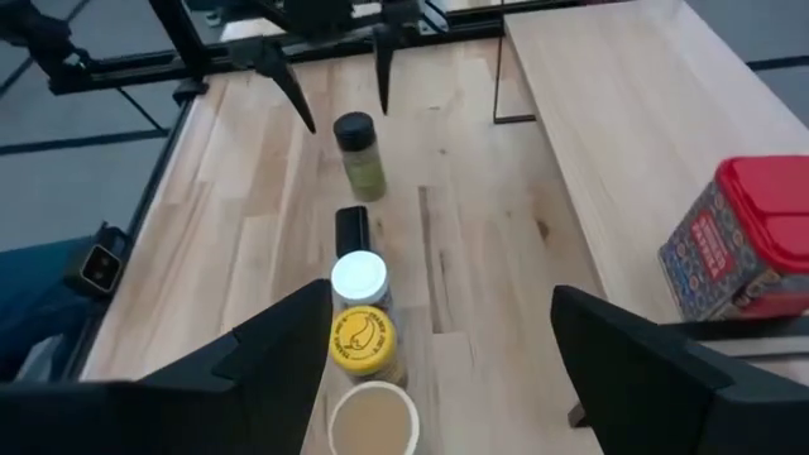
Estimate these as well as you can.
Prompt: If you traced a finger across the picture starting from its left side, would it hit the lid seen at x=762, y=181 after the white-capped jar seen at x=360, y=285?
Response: yes

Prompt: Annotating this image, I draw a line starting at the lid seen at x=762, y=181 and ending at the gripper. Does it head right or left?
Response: left

